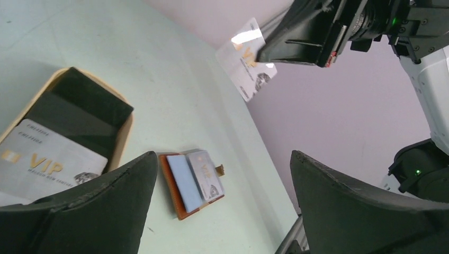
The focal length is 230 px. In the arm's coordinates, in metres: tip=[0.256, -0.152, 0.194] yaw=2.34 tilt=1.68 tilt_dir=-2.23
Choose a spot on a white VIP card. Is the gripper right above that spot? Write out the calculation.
White VIP card: at (48, 164)
Going straight down, the gripper lands at: (74, 236)
Error right in the picture ≈ -0.061 m
Error up in the picture ≈ 0.038 m
Picture right, in the arm's axes = (cos(yaw), sin(yaw)) = (cos(2.34), sin(2.34)) = (-0.696, 0.718)
Picture up, in the arm's axes = (-sin(yaw), cos(yaw)) = (-0.718, -0.696)
Move = error right × picture right + error up × picture up = -0.061 × (-0.696, 0.718) + 0.038 × (-0.718, -0.696) = (0.015, -0.070) m
Target = tip + move = (0.256, -0.152) + (0.015, -0.070) = (0.271, -0.222) m
Distance to move = √(0.015² + (-0.070)²) = 0.072 m
Lined up (within 0.02 m)? 0.072 ≥ 0.02, so no
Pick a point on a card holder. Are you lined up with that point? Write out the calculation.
Card holder: at (182, 214)
Going straight down, the gripper lands at: (74, 236)
Error right in the picture ≈ 0.125 m
Error up in the picture ≈ 0.073 m
Picture right, in the arm's axes = (cos(yaw), sin(yaw)) = (cos(2.34), sin(2.34)) = (-0.696, 0.718)
Picture up, in the arm's axes = (-sin(yaw), cos(yaw)) = (-0.718, -0.696)
Move = error right × picture right + error up × picture up = 0.125 × (-0.696, 0.718) + 0.073 × (-0.718, -0.696) = (-0.139, 0.039) m
Target = tip + move = (0.256, -0.152) + (-0.139, 0.039) = (0.117, -0.113) m
Distance to move = √((-0.139)² + 0.039²) = 0.144 m
Lined up (within 0.02 m)? 0.144 ≥ 0.02, so no
